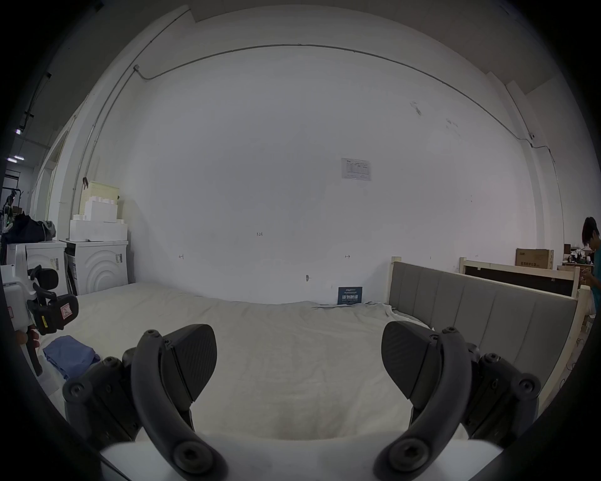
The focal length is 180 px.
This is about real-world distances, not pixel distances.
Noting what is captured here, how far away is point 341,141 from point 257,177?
2.281 ft

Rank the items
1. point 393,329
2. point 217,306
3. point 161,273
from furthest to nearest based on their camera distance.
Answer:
point 161,273 > point 217,306 > point 393,329

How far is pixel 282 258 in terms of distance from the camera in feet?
3.945

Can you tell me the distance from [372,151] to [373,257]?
0.820m

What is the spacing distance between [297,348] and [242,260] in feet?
2.506

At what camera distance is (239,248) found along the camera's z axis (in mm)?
1199

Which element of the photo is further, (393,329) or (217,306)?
(217,306)

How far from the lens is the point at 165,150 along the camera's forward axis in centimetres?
119.3

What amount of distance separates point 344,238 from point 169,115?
2.091 metres

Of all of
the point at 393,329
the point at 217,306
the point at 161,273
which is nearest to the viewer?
the point at 393,329

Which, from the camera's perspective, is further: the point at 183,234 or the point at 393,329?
the point at 183,234

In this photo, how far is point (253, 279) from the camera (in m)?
1.195

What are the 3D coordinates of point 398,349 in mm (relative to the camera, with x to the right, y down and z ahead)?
(55, 61, 78)

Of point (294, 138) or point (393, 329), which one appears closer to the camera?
point (393, 329)

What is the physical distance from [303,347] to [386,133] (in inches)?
63.40

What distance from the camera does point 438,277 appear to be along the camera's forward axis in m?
0.641

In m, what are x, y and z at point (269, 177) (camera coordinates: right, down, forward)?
(-0.221, -0.452, 1.204)

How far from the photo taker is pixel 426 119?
1.213 metres

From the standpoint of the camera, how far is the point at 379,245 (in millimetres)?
1211

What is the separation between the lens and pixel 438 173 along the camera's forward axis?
3.986 feet

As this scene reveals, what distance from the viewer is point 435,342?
0.055 meters

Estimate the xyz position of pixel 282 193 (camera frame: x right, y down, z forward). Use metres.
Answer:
(-0.131, -0.331, 1.205)

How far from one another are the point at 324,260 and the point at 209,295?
89.2 centimetres
